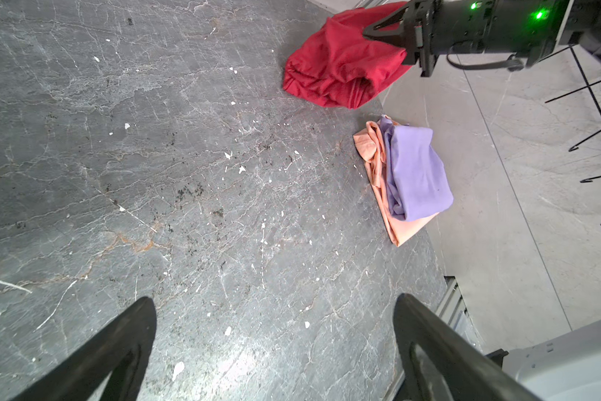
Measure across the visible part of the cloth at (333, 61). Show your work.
Physical size: about 18.1 cm
Edges: (285, 69), (405, 50)
Size in the image = sqrt((405 - 285)^2 + (69 - 50)^2) = 121 px
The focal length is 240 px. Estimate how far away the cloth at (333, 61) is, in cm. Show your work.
Depth = focal length * physical size / size in the image = 240 * 18.1 / 121 = 35.9 cm
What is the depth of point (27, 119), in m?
0.20
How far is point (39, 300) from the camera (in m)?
0.17
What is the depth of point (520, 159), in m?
0.53
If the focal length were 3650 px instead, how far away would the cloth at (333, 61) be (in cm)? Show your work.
Depth = focal length * physical size / size in the image = 3650 * 18.1 / 121 = 546.0 cm
